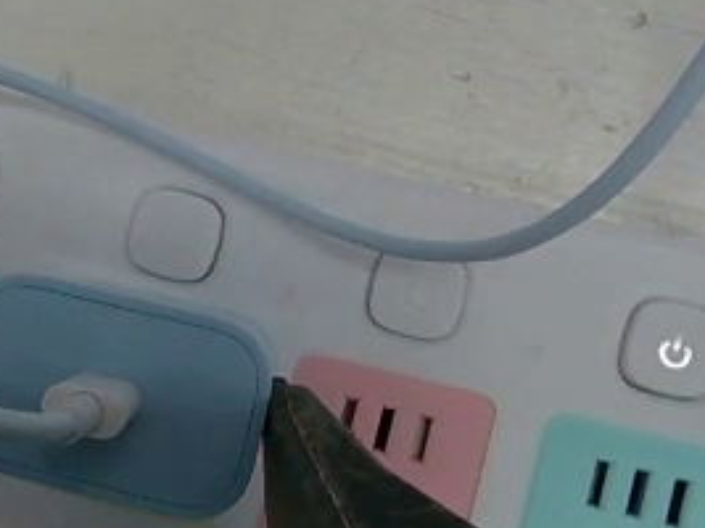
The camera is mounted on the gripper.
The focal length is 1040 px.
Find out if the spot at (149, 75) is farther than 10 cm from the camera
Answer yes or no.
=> Yes.
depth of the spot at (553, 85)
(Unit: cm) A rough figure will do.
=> I'd say 21 cm.
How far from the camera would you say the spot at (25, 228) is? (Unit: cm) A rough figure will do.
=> It's roughly 18 cm from the lens.
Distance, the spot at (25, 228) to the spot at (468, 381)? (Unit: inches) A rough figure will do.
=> Roughly 3 in.
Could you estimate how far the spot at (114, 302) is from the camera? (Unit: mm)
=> Its depth is about 141 mm.
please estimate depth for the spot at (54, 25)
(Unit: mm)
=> I'd say 203 mm.
